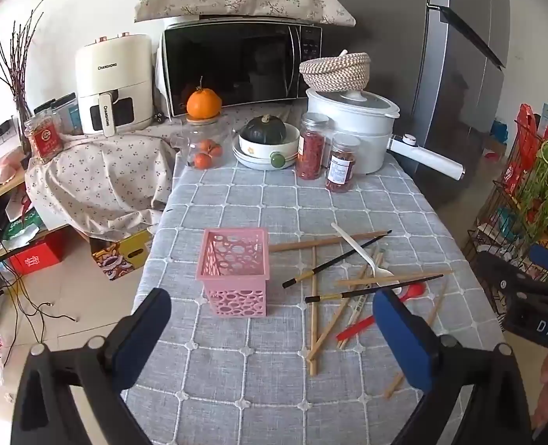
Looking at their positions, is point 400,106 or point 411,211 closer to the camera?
point 411,211

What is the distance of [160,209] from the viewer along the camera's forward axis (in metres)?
0.680

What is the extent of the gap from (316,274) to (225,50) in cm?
56.4

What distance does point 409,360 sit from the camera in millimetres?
66

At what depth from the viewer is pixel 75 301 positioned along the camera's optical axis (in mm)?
584

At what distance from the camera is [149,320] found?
79mm

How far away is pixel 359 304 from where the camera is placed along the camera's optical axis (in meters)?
0.312

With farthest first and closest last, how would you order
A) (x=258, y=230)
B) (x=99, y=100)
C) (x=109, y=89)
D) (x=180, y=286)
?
(x=109, y=89) → (x=99, y=100) → (x=180, y=286) → (x=258, y=230)

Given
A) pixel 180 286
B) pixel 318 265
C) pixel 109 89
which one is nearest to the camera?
pixel 180 286

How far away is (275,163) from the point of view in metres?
0.492

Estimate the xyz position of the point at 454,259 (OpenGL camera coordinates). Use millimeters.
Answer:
(353, -73, -370)

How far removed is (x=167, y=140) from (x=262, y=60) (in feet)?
1.117

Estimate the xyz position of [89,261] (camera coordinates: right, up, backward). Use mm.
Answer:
(-700, -148, -711)

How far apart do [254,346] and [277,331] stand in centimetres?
3.6

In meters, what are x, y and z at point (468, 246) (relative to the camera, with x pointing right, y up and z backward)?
(0.604, -0.073, -0.567)

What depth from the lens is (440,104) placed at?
50.3cm

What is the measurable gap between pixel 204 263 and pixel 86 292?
2.314 ft

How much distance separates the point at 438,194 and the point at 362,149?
0.642 metres

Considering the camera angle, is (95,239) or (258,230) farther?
(95,239)

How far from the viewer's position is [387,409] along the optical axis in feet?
0.653

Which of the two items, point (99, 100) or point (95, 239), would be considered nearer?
point (99, 100)

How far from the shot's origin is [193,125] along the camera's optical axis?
20.17 inches

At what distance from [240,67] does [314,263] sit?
1.731ft
